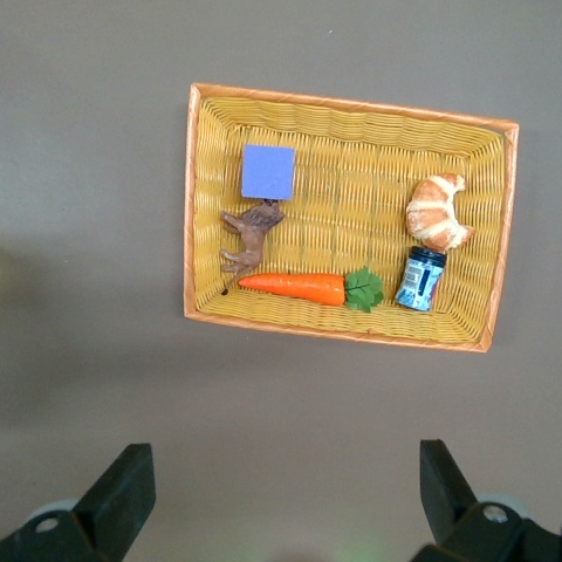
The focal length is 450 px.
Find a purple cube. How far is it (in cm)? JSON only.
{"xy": [267, 164], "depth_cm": 53.0}
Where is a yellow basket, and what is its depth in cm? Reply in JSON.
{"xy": [364, 155], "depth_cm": 58.7}
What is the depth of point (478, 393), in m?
0.634
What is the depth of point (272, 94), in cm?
51.4
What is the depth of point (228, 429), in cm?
63.9
